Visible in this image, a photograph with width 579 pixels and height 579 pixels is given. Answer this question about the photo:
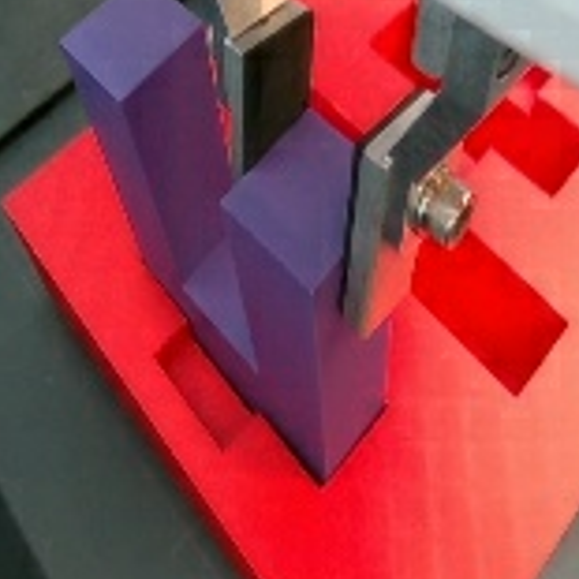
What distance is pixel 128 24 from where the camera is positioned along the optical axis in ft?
0.561

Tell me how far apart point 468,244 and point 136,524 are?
0.164 metres

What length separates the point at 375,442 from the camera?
7.86 inches

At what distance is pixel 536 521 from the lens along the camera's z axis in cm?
18.6

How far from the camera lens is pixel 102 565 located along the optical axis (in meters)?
0.235

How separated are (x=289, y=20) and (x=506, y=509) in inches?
5.21

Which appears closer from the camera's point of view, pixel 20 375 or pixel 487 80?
pixel 487 80

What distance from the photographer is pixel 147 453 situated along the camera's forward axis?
257 mm

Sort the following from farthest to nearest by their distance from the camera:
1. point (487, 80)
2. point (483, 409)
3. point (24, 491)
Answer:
point (24, 491), point (483, 409), point (487, 80)

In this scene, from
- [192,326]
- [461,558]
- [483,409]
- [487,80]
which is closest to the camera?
[487,80]

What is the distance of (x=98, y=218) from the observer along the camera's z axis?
0.248 meters

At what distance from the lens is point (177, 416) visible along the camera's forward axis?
0.676 feet

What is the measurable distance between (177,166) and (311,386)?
2.79 inches

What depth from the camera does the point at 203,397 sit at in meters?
0.229

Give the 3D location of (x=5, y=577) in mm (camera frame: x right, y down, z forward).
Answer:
(-108, 82, 213)

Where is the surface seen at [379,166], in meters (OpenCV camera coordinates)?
(0.016, -0.017, 0.110)

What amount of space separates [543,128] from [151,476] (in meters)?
0.213

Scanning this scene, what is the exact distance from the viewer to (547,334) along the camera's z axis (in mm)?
230

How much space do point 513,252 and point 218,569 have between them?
0.499 feet

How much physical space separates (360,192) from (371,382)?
0.242ft

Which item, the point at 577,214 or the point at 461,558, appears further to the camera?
the point at 577,214

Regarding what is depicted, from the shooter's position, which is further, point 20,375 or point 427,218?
point 20,375

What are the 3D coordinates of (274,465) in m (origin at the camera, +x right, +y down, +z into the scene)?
(-0.005, 0.045, 0.197)
